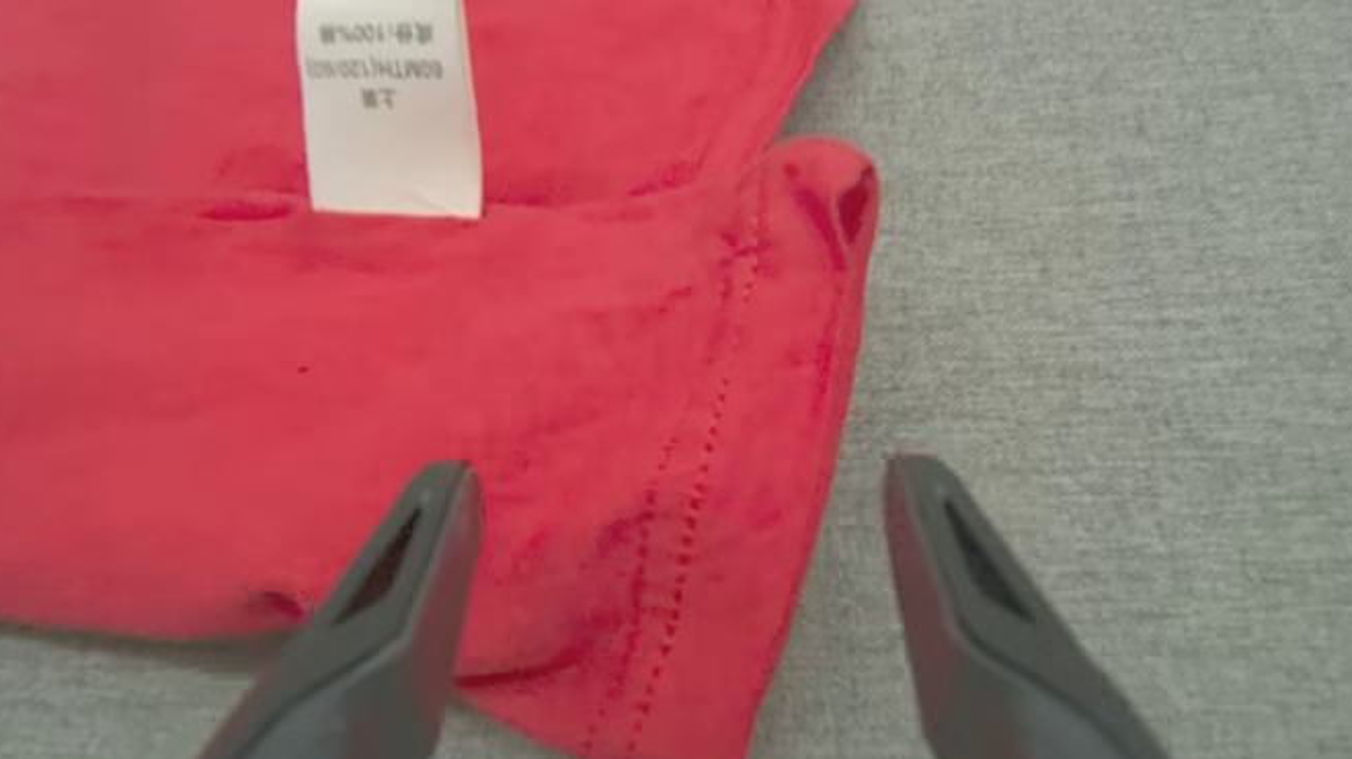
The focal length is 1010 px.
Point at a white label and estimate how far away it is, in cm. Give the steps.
Pixel: (382, 27)
Edge pixels: (304, 106), (472, 93)
Size in pixels = √((472 − 304)² + (106 − 93)²) = 169 px
Physical size ≈ 2.5 cm
Distance from the camera = focal length × physical size ÷ size in pixels = 1010 × 2.5 ÷ 169 = 14.9 cm
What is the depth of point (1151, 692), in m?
0.118
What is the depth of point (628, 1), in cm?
19.6
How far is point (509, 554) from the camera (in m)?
0.123
